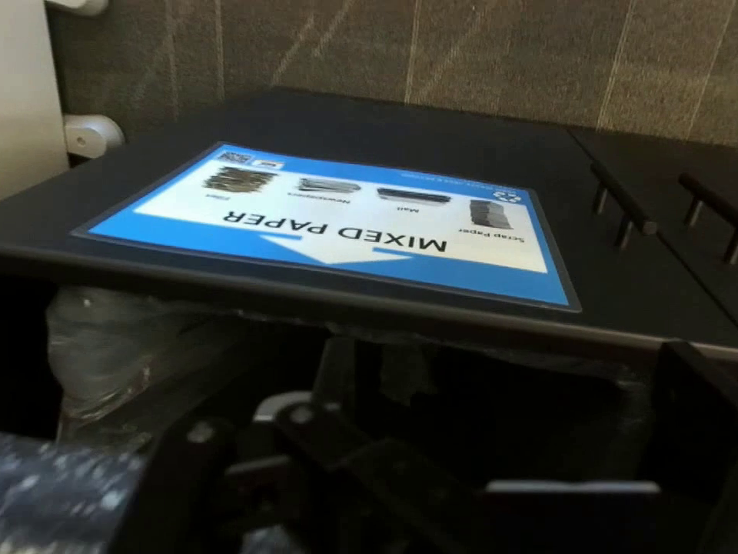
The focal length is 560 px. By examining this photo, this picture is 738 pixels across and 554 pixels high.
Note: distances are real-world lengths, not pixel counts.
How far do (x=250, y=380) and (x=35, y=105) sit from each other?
0.622m

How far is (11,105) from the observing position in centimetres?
81.6

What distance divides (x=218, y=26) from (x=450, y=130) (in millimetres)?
399

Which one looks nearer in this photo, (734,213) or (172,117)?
(734,213)

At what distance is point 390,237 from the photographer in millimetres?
375

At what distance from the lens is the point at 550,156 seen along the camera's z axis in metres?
0.626

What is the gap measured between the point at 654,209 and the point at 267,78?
1.982 ft

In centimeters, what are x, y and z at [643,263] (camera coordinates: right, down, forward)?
(18.6, -0.9, 37.3)

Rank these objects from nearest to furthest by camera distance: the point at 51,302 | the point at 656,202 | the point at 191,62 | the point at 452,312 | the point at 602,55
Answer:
the point at 452,312 < the point at 51,302 < the point at 656,202 < the point at 602,55 < the point at 191,62

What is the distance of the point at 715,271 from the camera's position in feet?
1.216

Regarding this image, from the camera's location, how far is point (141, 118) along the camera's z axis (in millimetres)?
922

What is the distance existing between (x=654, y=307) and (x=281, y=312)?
21.4 centimetres

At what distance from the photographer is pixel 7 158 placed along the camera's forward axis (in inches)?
32.54

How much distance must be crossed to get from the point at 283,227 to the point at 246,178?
3.95 inches

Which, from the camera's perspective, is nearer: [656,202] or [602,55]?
[656,202]

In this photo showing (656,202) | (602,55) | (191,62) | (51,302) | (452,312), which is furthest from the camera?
(191,62)

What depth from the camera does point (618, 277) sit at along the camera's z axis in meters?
0.350

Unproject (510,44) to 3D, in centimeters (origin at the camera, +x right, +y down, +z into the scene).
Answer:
(20.0, -32.8, 78.8)

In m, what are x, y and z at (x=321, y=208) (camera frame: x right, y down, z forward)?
(-0.034, -0.050, 0.409)

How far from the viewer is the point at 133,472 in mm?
166

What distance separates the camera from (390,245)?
0.362 meters

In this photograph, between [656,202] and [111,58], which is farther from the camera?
[111,58]
